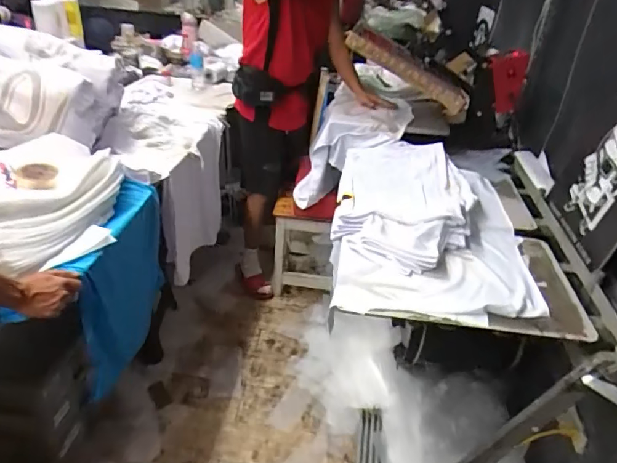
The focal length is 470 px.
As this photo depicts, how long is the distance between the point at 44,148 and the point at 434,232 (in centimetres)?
107.6

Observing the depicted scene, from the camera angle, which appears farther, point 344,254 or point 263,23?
point 263,23

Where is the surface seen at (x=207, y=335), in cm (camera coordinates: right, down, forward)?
(-44.9, 46.5, 209.3)

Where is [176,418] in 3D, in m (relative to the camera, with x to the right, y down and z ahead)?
(-0.483, 0.684, 1.718)

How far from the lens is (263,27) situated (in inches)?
81.47

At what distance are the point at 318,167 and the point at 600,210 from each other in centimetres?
96.6

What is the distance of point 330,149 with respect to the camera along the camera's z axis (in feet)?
5.934

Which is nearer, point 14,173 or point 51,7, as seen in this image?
point 14,173

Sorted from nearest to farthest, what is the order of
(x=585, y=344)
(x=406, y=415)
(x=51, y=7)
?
(x=585, y=344) → (x=406, y=415) → (x=51, y=7)

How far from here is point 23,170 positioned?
121.4cm

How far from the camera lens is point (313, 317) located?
2.298m

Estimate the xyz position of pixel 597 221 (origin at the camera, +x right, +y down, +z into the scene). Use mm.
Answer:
(784, -26, 1274)

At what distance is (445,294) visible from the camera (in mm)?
1098

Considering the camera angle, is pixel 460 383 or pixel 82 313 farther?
pixel 460 383

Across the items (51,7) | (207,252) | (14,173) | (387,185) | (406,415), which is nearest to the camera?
(14,173)

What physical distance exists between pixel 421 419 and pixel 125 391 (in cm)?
110.5

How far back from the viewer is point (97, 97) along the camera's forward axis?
56.03 inches

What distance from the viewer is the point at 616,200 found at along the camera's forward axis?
3.973 feet

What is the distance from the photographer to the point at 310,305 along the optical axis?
2319mm

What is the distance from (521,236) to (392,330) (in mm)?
885

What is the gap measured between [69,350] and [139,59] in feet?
5.463

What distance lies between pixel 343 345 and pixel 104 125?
130.5cm

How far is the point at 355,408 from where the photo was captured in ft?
6.052
